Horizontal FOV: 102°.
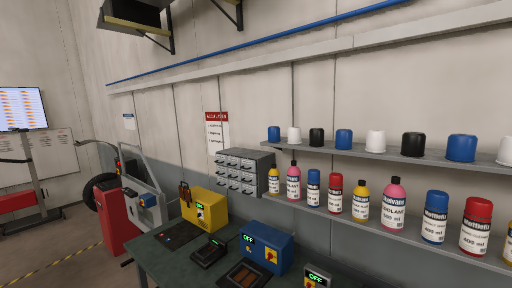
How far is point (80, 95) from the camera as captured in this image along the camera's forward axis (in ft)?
13.872

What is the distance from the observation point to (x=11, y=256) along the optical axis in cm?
285.0

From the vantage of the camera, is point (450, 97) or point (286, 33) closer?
point (450, 97)

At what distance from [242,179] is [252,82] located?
67.8 centimetres

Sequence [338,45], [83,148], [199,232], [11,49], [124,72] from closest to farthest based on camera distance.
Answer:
[338,45], [199,232], [124,72], [11,49], [83,148]

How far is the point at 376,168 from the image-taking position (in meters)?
1.057

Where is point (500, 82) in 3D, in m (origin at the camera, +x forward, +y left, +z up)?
(0.747, -0.878, 0.221)

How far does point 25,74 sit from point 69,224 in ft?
8.959

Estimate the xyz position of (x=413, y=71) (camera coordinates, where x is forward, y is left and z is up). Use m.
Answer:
(0.895, -0.679, 0.312)

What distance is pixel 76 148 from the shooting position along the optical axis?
4.254 meters

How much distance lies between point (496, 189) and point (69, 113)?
575.1cm

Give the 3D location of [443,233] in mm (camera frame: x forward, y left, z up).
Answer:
(773, -697, -333)

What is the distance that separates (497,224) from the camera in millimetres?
816

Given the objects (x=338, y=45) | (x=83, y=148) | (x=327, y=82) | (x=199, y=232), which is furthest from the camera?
(x=83, y=148)

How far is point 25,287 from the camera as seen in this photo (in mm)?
2330

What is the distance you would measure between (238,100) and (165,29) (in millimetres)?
1187

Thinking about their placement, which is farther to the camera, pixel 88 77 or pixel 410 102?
pixel 88 77

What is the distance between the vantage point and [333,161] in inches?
47.01

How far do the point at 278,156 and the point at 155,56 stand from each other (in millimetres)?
1817

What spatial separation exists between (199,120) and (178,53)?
67.2 centimetres

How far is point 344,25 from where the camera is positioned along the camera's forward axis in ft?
3.390

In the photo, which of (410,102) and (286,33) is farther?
(286,33)

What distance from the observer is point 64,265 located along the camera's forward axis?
2636mm
